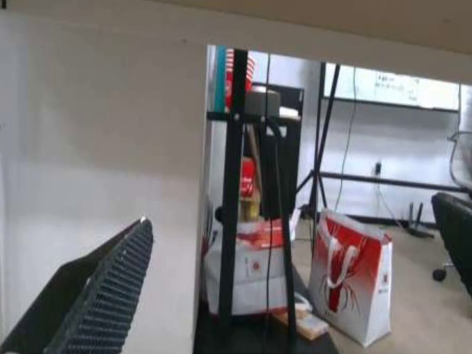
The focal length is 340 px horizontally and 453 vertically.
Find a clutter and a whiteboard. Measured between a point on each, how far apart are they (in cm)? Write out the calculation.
Clutter: at (351, 270), depth ≈ 122.0 cm
Whiteboard: at (367, 85), depth ≈ 259.6 cm
Gap across the image ≈ 96.3 cm
Depth gap = 259.6 − 122.0 = 137.6 cm
Straight-line distance = √(gap across the image² + depth gap²) = √(96.3² + 137.6²) = 168.0 cm
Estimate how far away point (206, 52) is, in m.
0.773
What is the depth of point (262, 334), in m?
1.025
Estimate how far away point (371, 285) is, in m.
1.168
